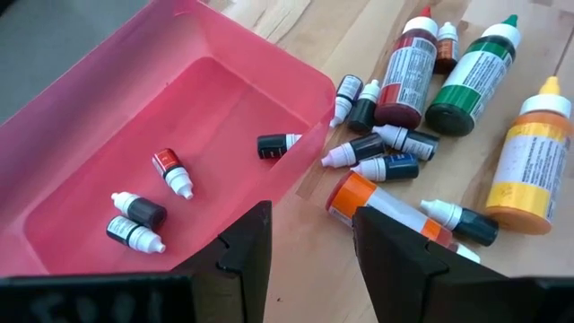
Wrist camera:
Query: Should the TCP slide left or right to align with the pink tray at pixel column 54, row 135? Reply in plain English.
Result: With the gripper as reference, the pink tray at pixel column 54, row 135 sits to the left.
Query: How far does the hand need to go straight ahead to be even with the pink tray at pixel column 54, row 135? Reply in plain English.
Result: Moving straight along its axis, the tool tip reaches the level of the pink tray at pixel column 54, row 135 after 153 millimetres.
